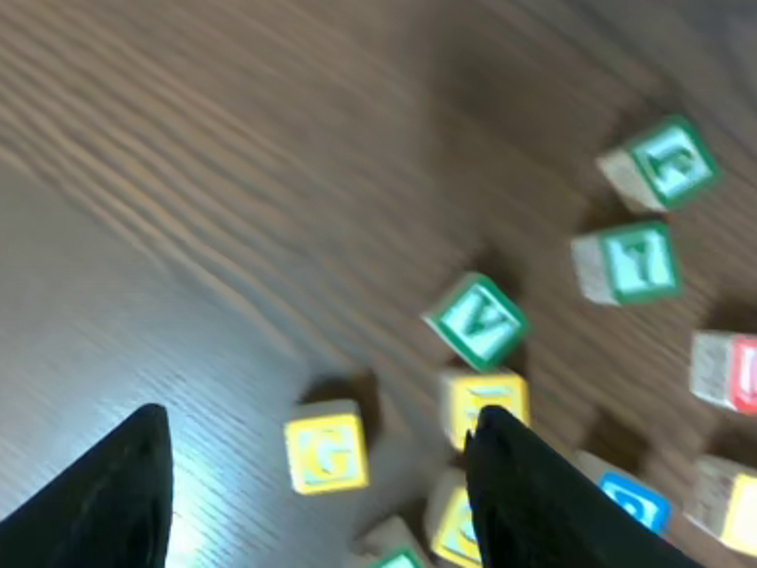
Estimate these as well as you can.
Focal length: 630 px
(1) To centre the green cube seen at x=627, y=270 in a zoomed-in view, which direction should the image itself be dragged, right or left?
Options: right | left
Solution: left
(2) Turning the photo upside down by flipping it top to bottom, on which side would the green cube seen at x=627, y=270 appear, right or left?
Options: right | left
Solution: right
